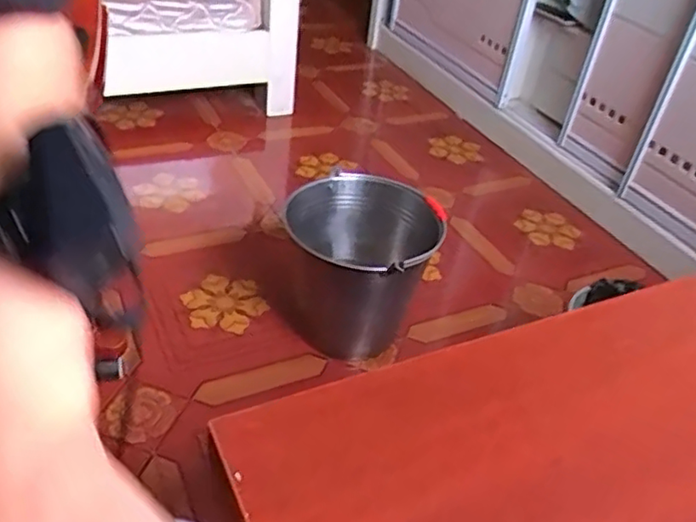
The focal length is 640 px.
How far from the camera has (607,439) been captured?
354 millimetres

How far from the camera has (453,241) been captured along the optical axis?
5.513 ft

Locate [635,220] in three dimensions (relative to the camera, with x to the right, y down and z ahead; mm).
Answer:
(772, -109, 1723)

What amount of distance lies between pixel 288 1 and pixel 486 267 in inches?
36.56

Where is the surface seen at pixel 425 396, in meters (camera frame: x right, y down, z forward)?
(0.044, 0.076, 0.359)

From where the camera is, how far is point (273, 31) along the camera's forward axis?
184.1 cm

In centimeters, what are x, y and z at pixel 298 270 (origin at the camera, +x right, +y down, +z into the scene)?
(-11.1, 2.2, 142.6)

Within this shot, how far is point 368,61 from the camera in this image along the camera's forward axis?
2.343 metres

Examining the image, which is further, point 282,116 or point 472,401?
point 282,116

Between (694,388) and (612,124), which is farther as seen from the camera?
(612,124)

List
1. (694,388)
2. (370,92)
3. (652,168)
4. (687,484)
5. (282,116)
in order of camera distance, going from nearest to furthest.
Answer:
1. (687,484)
2. (694,388)
3. (652,168)
4. (282,116)
5. (370,92)

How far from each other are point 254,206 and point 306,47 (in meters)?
0.767

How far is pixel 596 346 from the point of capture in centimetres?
41.6

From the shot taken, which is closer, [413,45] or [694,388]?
[694,388]

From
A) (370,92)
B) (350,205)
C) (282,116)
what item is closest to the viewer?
(350,205)

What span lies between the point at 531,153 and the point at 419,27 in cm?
64.3

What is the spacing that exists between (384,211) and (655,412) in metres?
1.034

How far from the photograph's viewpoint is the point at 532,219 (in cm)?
175.2

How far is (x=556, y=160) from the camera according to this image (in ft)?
6.018

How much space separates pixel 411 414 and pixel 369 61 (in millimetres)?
2147

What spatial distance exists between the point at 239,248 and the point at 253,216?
1.015 ft

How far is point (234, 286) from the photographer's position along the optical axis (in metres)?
1.455

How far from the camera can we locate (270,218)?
5.847 feet
